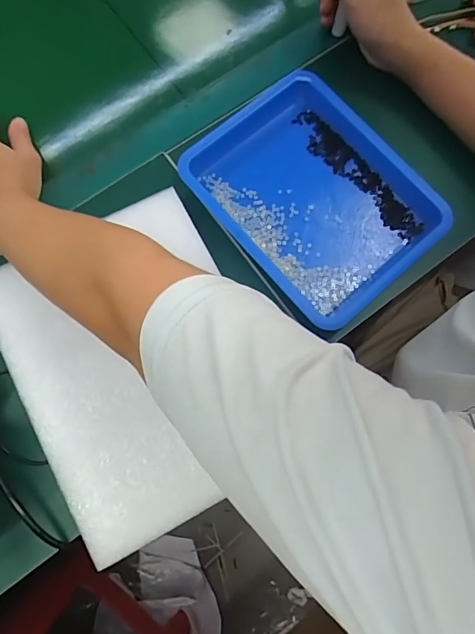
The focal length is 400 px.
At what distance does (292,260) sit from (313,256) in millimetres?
21

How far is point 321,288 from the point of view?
0.381m

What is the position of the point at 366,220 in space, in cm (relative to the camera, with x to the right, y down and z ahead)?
(12.6, -9.5, 39.7)

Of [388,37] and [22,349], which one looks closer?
[22,349]

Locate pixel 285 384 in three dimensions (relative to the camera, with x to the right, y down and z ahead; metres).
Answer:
(0.016, 0.023, 0.139)

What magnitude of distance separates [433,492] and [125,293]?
0.156 metres

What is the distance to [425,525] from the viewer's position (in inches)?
3.96

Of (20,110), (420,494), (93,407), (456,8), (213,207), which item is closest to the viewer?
(420,494)

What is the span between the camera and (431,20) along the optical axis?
1.454 feet

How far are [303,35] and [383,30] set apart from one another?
0.103m

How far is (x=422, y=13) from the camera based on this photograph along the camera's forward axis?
44.6cm

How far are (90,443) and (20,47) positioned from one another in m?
0.554

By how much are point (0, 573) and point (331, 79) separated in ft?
1.775

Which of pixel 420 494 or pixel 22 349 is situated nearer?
pixel 420 494

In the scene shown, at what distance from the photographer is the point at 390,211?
39.8 centimetres

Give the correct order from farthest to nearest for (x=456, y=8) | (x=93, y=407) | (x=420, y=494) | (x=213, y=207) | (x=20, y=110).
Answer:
(x=20, y=110) → (x=456, y=8) → (x=213, y=207) → (x=93, y=407) → (x=420, y=494)

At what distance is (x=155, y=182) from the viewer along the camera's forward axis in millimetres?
398

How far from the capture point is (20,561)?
333 mm

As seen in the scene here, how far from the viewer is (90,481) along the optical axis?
31.1cm

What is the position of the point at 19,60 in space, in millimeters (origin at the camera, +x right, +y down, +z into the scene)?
(-308, -362, 572)

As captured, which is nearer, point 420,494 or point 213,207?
point 420,494

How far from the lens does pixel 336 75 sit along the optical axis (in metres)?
0.412
